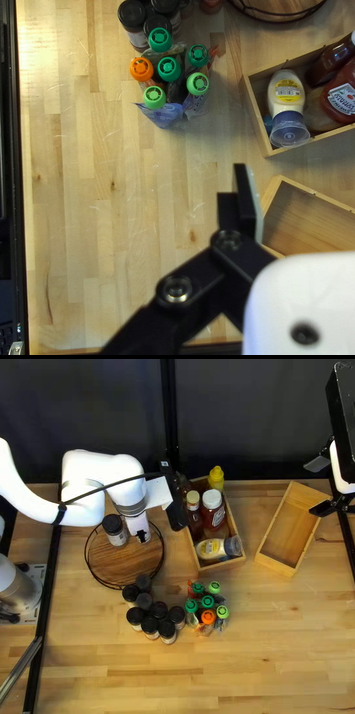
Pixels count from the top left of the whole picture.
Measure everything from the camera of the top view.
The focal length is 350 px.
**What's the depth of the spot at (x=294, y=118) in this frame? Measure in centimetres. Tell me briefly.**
The range from the camera to the spot at (x=294, y=118) is 52.1cm.

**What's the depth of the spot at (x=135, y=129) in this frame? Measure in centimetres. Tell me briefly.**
The range from the camera to the spot at (x=135, y=129) is 64.4cm.

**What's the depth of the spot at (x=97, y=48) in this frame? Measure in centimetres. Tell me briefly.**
The range from the camera to the spot at (x=97, y=48) is 64.9cm.

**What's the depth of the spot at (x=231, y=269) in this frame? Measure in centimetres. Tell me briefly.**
The range from the camera to the spot at (x=231, y=269) is 9.6cm.

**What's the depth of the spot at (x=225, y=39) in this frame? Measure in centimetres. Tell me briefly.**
The range from the camera to the spot at (x=225, y=39) is 63.5cm.

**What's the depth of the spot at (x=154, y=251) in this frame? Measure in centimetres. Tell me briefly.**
The range from the camera to the spot at (x=154, y=251) is 64.0cm.

